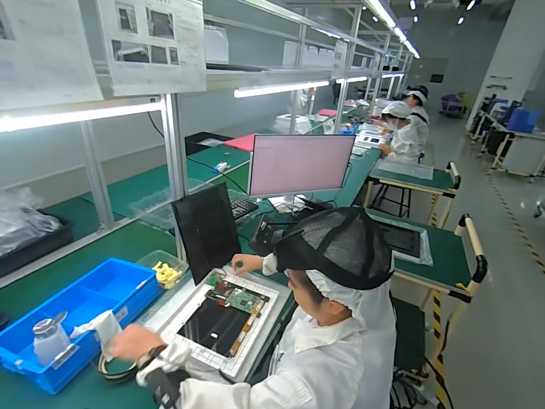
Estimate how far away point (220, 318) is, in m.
0.819
